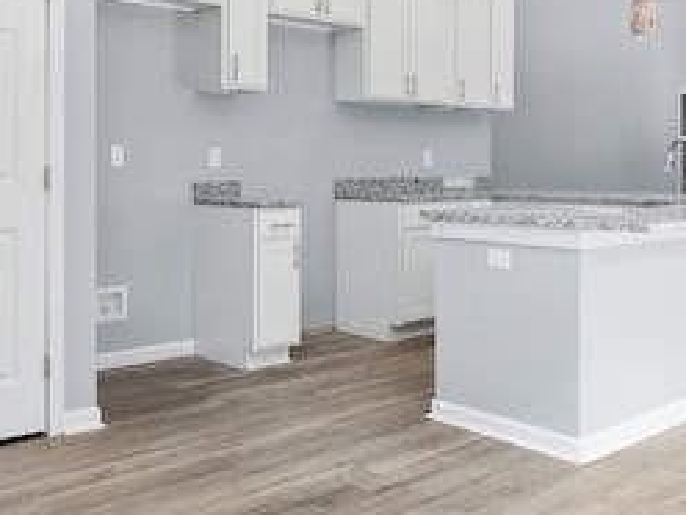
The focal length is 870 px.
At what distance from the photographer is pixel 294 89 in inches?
214

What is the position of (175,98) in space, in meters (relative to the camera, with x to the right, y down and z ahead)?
(-0.94, -0.91, 4.89)

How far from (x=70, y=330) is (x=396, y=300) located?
7.18ft

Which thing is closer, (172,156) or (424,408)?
(424,408)

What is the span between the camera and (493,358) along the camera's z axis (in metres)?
3.55

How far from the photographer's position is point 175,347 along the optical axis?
5022 millimetres

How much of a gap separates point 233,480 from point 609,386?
1459 millimetres

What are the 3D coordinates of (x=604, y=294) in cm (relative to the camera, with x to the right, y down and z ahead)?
(100, 13, 329)

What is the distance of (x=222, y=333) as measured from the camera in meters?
4.86

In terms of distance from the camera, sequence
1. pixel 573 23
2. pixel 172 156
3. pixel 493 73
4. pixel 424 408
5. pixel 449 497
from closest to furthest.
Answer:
pixel 449 497 → pixel 424 408 → pixel 172 156 → pixel 493 73 → pixel 573 23

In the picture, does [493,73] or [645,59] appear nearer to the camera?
[493,73]

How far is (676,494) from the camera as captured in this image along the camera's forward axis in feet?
9.69

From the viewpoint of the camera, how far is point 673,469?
10.4ft

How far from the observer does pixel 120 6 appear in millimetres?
4594

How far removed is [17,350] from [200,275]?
160 cm

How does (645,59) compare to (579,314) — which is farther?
(645,59)

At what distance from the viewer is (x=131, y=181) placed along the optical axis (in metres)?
4.76

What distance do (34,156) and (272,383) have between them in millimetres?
1649

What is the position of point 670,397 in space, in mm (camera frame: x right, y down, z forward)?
(1400, 584, 3707)

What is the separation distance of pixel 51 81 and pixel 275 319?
1.80m

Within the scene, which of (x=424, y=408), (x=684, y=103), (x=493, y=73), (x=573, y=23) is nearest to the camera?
(x=424, y=408)

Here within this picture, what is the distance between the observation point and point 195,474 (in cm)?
318

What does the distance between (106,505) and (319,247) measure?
2.93m
